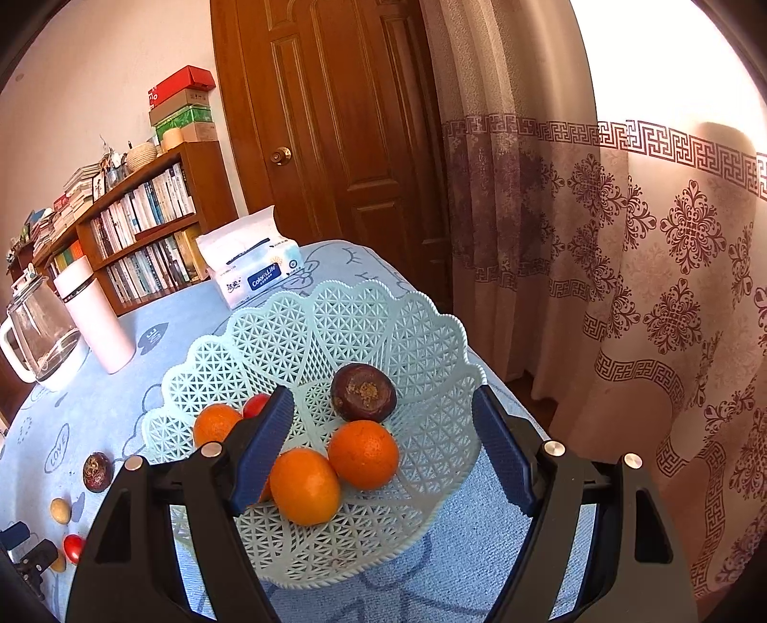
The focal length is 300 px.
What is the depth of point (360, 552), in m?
0.092
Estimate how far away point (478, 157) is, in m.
0.621
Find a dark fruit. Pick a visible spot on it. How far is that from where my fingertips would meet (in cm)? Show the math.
Where the fingertips would meet: pixel (382, 395), depth: about 12.9 cm
Dark fruit: pixel (363, 392), depth: about 17.7 cm
Ahead = object depth - fingertip depth = 17.7 - 12.9 = 4.8 cm
Right of the fingertips: about -1.1 cm
Down from the fingertips: about 1.2 cm
Straight-line distance = sqrt(ahead^2 + right^2 + down^2) = sqrt(4.8^2 + (-1.1)^2 + 1.2^2) = 5.1 cm
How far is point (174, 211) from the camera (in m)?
0.877
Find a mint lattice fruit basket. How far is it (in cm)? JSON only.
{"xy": [294, 340], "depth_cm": 24.1}
